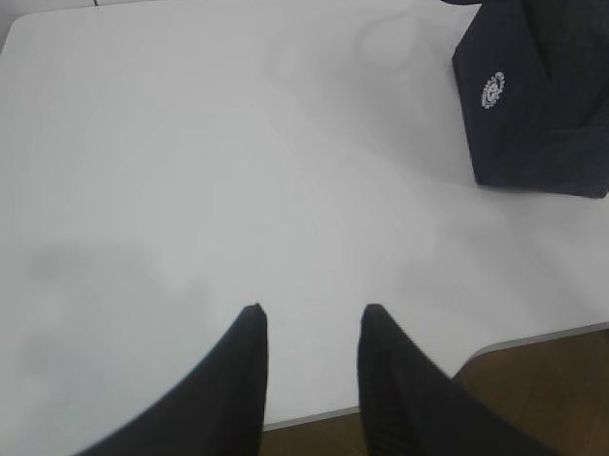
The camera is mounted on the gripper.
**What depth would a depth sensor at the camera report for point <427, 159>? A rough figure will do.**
48cm.

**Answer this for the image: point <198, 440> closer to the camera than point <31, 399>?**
Yes.

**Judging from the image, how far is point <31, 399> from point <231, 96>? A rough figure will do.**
35cm.

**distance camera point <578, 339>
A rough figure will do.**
37cm.

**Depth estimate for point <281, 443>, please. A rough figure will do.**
33cm.

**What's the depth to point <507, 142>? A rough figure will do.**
41cm.

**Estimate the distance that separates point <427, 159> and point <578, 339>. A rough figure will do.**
21cm.

